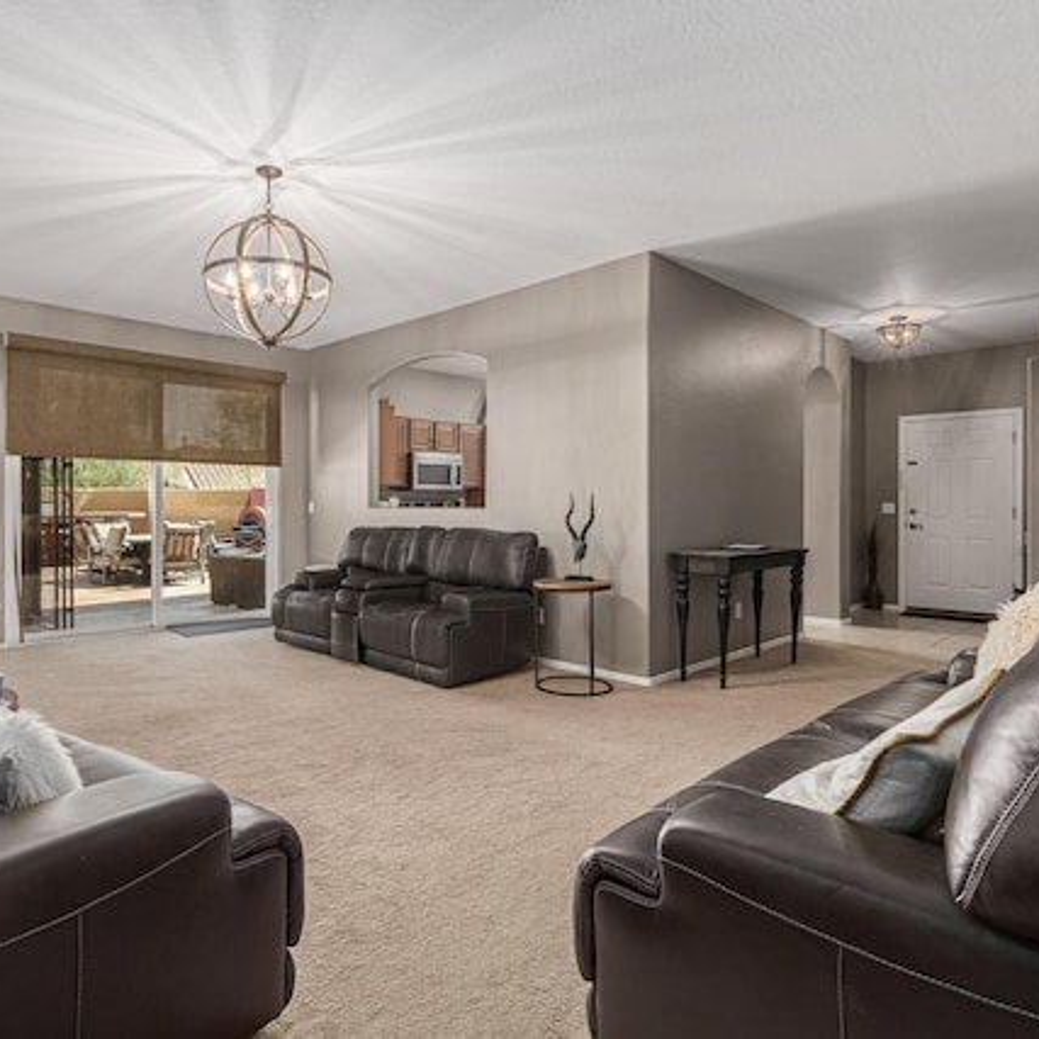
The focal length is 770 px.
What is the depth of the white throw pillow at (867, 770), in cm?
129.9
